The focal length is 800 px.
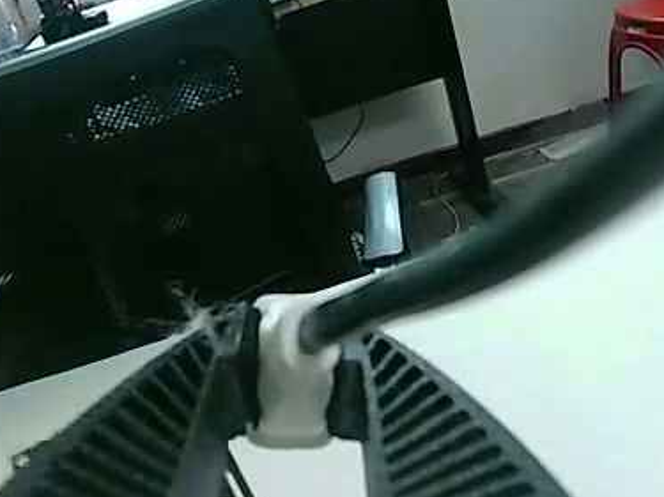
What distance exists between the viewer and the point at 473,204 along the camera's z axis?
186.9cm

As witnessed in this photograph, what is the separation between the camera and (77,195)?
57.6 centimetres

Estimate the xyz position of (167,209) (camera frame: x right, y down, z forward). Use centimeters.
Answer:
(-12.3, -2.9, 59.5)

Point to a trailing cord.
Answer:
(599, 160)

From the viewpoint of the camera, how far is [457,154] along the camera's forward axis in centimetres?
206.3

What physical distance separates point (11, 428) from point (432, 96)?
165.9cm

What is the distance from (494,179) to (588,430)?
1.686m

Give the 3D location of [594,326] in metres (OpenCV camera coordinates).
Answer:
(0.129, 0.038, 0.395)

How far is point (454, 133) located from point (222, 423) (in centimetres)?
198.0

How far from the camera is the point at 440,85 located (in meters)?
1.975

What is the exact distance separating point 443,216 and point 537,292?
1.442 m

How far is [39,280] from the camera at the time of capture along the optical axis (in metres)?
0.631

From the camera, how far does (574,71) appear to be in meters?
2.021

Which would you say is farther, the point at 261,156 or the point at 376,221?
the point at 376,221

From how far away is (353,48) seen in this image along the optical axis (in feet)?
5.422

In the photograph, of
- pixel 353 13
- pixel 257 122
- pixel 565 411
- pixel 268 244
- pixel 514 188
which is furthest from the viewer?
pixel 514 188

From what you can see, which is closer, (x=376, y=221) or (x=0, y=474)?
(x=0, y=474)

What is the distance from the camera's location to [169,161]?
56.6 centimetres
